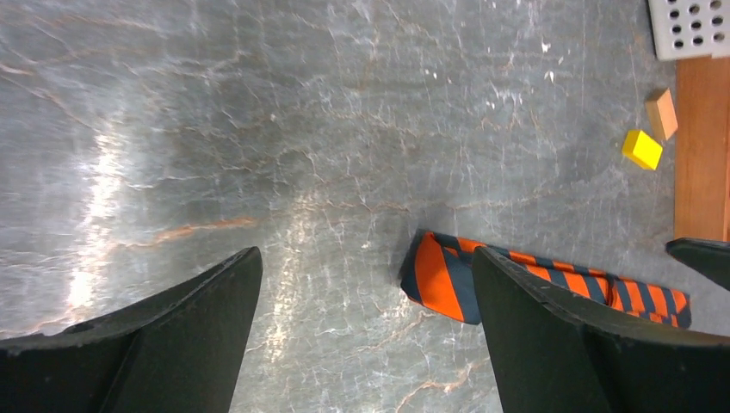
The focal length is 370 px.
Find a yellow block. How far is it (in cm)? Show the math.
Location: (642, 150)
Opposite edges: (634, 161), (650, 138)
Apparent size = √((650 − 634)² + (161 − 138)²) = 28 px
Physical size ≈ 2.9 cm
Depth = focal length × physical size ÷ apparent size = 370 × 2.9 ÷ 28 = 38.3 cm
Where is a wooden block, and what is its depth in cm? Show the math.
Location: (660, 107)
Opposite edges: (656, 92), (668, 138)
Apparent size = √((668 − 656)² + (138 − 92)²) = 48 px
Physical size ≈ 5.2 cm
Depth = focal length × physical size ÷ apparent size = 370 × 5.2 ÷ 48 = 40.1 cm
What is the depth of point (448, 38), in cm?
26.8
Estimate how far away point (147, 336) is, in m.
0.07
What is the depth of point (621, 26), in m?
0.35
